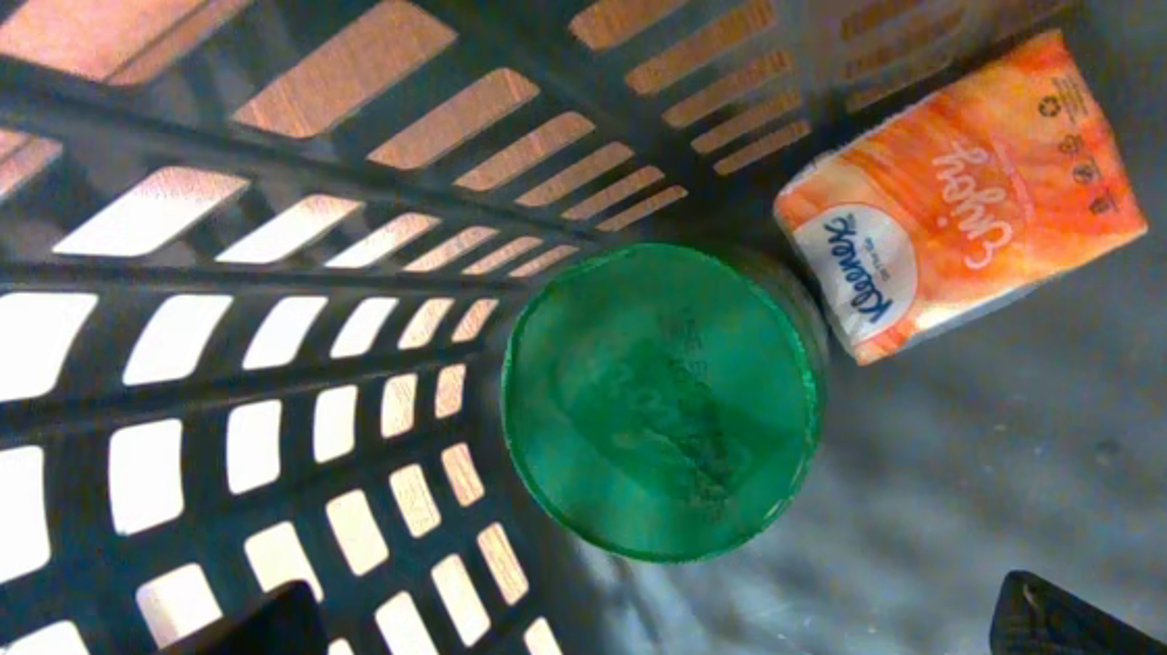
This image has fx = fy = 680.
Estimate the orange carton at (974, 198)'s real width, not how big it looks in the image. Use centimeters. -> 5
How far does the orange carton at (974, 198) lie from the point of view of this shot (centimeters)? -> 16
